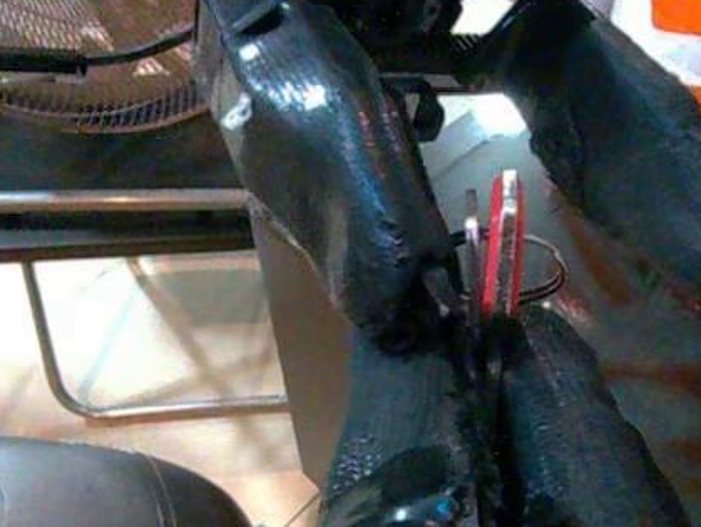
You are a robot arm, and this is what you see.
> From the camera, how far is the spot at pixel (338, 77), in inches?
3.4 inches
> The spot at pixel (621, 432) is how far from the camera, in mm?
64 millimeters
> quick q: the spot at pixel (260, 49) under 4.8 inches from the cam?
yes
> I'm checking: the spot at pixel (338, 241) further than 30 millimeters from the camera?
yes
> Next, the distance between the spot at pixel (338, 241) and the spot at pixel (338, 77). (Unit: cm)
2.4 centimeters
